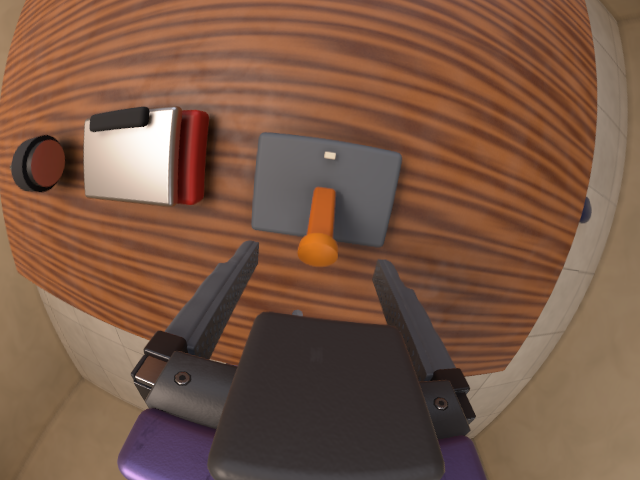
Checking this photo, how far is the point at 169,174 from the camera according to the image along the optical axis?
0.650ft

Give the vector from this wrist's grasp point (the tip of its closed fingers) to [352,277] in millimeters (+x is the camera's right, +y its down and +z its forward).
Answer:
(40, 30, 120)

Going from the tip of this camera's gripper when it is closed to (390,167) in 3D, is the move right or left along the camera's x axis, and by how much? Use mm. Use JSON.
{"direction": "right", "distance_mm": 69}

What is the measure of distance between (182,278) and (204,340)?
25.8 cm

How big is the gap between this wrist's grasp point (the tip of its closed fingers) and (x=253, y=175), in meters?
0.133

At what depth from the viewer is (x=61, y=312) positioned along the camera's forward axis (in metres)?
1.389

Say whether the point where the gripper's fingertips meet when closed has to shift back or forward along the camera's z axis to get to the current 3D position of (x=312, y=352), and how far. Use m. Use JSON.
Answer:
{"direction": "back", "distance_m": 0.129}

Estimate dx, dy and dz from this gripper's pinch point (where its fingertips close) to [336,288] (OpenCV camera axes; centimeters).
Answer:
(2.2, 4.4, 12.6)

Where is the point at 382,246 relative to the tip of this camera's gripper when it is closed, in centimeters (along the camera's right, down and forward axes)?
(7.3, -0.7, 10.6)

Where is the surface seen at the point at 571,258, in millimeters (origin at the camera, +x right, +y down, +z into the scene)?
(1774, 131, 1097)

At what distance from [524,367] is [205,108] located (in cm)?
268.7

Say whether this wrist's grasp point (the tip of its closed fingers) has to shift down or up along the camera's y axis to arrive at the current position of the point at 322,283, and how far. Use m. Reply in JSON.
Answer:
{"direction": "down", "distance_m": 0.037}

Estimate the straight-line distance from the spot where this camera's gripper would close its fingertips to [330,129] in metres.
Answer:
0.140

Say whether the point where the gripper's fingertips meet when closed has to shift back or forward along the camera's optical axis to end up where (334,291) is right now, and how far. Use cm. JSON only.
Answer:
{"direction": "forward", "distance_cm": 12.8}

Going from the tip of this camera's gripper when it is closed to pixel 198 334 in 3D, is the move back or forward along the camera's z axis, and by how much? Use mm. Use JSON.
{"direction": "back", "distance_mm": 91}

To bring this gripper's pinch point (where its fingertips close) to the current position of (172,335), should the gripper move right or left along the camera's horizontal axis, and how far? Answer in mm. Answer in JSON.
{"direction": "left", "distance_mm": 48}

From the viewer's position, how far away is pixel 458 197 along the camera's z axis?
25.1 cm

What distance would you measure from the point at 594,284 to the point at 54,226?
2969 mm

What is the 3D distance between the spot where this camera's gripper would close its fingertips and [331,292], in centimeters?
13.8

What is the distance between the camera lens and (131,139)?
7.21 inches
